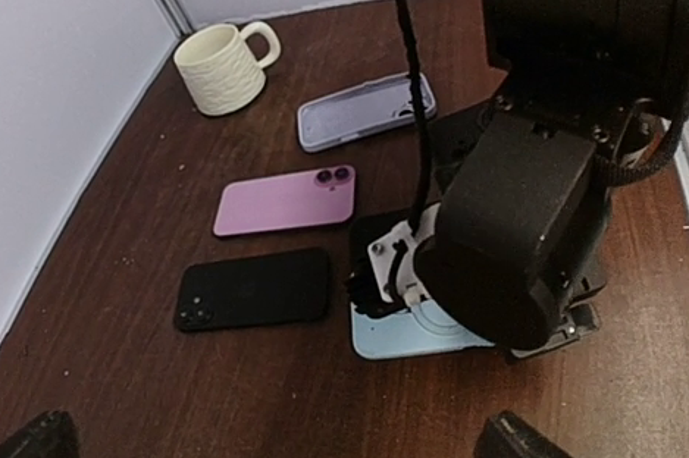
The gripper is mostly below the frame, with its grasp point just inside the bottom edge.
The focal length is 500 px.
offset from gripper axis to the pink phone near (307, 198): 28mm right and 118mm down.
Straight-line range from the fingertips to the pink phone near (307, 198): 390mm.
